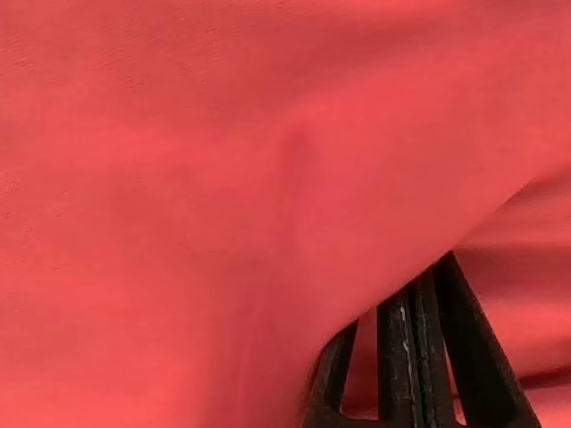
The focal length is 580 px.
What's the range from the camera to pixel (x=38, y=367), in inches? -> About 5.3 in.
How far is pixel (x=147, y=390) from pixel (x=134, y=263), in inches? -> Roughly 1.3 in in a straight line.
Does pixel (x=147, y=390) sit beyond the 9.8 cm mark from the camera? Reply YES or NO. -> YES.
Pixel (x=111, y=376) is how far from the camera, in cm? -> That's 13.8 cm.
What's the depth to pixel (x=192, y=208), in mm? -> Pixel (x=192, y=208) sits about 124 mm away.
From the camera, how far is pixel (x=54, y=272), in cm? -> 12.8 cm, roughly.
